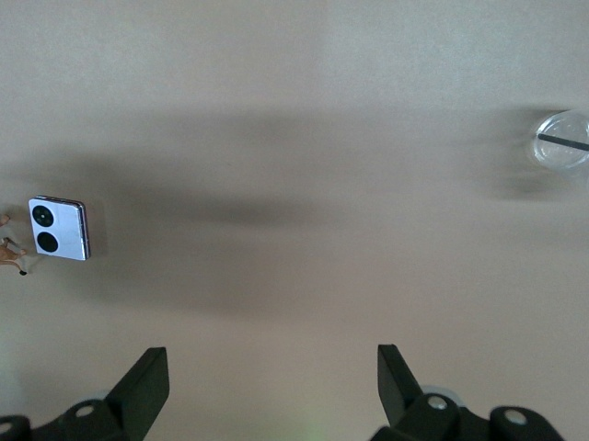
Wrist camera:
3D distance between point (44,412) and point (418,73) = 0.85 m
measured distance point (52,106) to point (268,106) = 0.28 m
point (350,276) distance from viewpoint = 0.47 m
